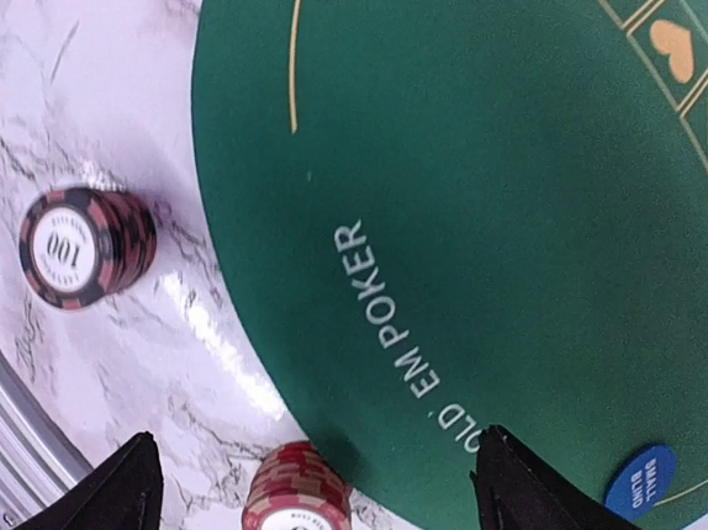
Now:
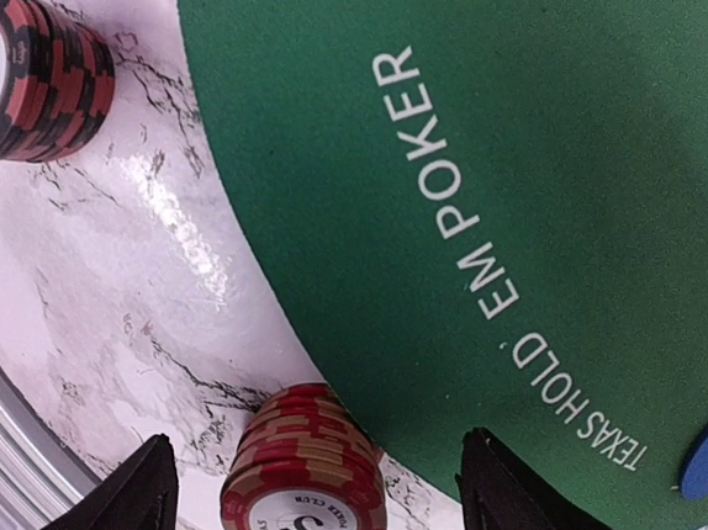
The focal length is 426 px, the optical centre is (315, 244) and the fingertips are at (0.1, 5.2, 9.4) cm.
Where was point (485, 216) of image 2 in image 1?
[413, 331]
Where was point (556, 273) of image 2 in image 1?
[468, 362]
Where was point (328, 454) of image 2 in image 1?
[311, 486]
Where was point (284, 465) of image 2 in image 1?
[283, 493]
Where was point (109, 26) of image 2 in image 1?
[148, 195]
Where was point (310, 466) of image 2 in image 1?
[299, 494]
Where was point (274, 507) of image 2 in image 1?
[277, 522]
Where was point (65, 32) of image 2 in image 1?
[128, 219]
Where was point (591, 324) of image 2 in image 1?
[499, 396]
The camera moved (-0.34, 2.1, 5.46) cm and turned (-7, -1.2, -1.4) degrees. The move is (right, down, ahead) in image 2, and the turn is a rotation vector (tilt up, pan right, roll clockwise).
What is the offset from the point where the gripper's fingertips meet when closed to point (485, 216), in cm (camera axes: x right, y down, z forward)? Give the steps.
In image 1: (413, 331)
Lens distortion: too large to triangulate
Estimated depth ≈ 9.9 cm
Right of the camera ≈ 4.2 cm
Down from the camera ≈ -0.7 cm
Offset = (right, down, depth) − fingertips = (4.2, -0.7, 9.9) − (0.1, 5.2, 9.4) = (4.1, -5.9, 0.5) cm
Would the fingertips close on that exact spot? no
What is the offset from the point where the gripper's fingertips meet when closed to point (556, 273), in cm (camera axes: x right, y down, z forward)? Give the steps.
In image 1: (468, 362)
Lens distortion: too large to triangulate
Estimated depth ≈ 10.0 cm
Right of the camera ≈ 6.4 cm
Down from the camera ≈ 0.7 cm
Offset = (right, down, depth) − fingertips = (6.4, 0.7, 10.0) − (0.1, 5.2, 9.4) = (6.3, -4.5, 0.6) cm
Would the fingertips close on that exact spot? no
